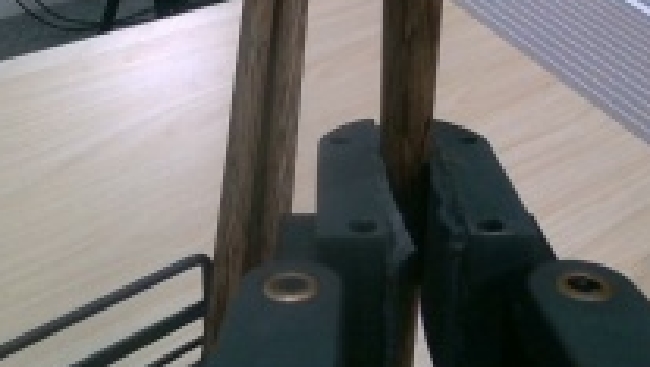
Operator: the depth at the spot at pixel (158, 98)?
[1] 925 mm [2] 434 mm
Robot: [2] 434 mm
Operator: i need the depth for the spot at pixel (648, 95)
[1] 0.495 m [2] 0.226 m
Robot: [1] 0.495 m
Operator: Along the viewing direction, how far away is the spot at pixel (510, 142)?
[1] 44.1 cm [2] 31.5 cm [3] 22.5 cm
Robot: [1] 44.1 cm
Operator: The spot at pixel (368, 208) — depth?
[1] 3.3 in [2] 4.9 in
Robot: [1] 3.3 in
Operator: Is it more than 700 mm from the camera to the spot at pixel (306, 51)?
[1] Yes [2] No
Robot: [2] No
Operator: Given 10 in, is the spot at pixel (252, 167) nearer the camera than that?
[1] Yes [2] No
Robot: [1] Yes
